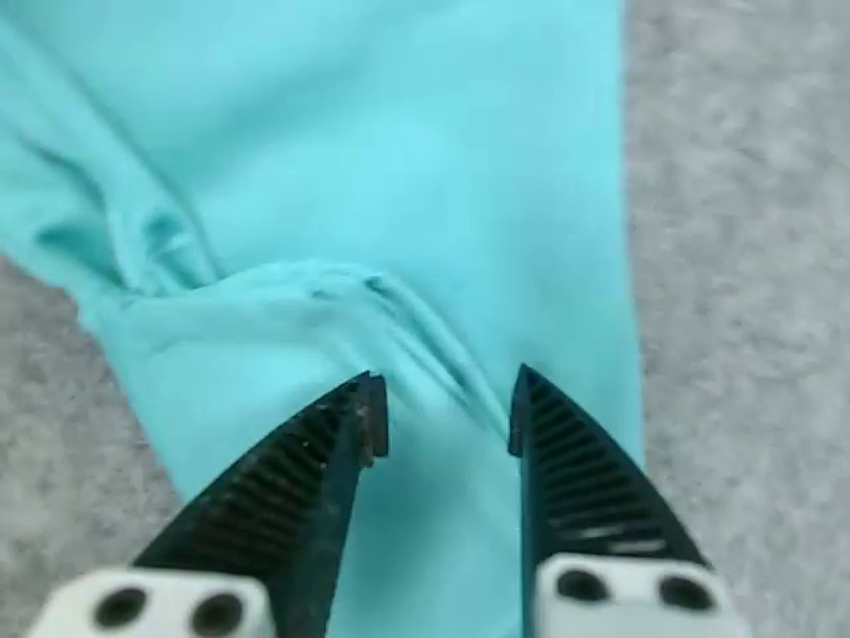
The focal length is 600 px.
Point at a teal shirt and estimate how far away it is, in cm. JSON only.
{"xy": [397, 160], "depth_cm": 13.2}
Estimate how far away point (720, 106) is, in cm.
13.4
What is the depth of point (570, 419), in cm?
10.9
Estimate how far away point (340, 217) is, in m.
0.134
